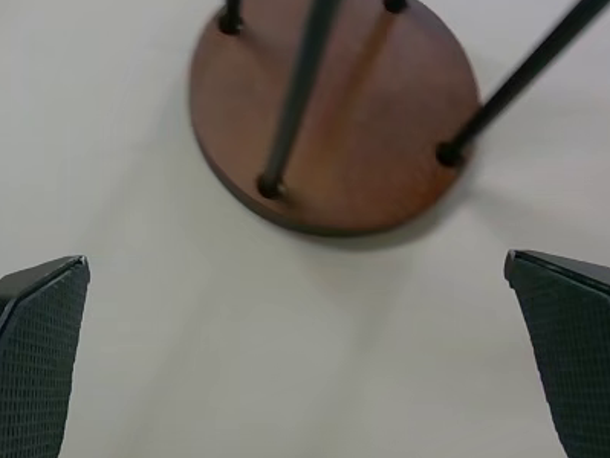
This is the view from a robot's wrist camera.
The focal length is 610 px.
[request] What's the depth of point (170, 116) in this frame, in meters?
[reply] 0.198 meters
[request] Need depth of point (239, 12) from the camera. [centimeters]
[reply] 20.1 centimeters
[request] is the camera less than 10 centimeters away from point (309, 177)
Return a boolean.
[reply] false
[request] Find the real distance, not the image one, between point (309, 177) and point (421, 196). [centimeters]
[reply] 3.7 centimeters
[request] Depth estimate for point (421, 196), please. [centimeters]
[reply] 20.2 centimeters
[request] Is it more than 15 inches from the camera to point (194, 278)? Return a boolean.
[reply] false
